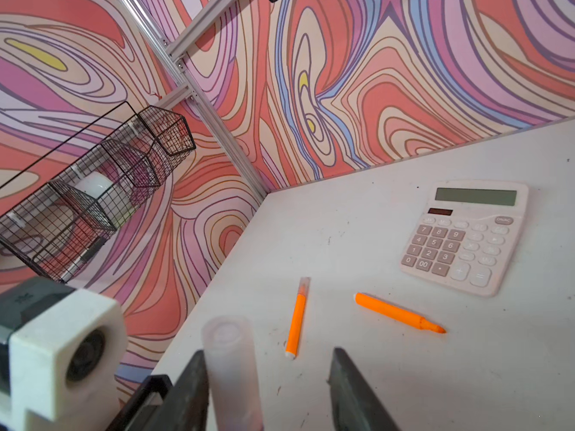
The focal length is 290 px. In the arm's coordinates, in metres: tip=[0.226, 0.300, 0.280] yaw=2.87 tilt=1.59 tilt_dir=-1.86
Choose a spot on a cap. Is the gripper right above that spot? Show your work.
Cap: at (233, 384)
Spot straight below the gripper: (261, 364)
Offset right in the image ≈ -0.008 m
Offset up in the image ≈ -0.005 m
Image right, in the arm's axes = (cos(yaw), sin(yaw)) = (cos(2.87), sin(2.87)) = (-0.963, 0.268)
Image up, in the arm's axes = (-sin(yaw), cos(yaw)) = (-0.268, -0.963)
Move = offset right × image right + offset up × image up = -0.008 × (-0.963, 0.268) + (-0.005) × (-0.268, -0.963) = (0.009, 0.003) m
New position = tip + move = (0.226, 0.300) + (0.009, 0.003) = (0.235, 0.303) m
Length of the move = √(0.009² + 0.003²) = 0.009 m
Lined up (within 0.02 m)? 0.009 < 0.02, so yes
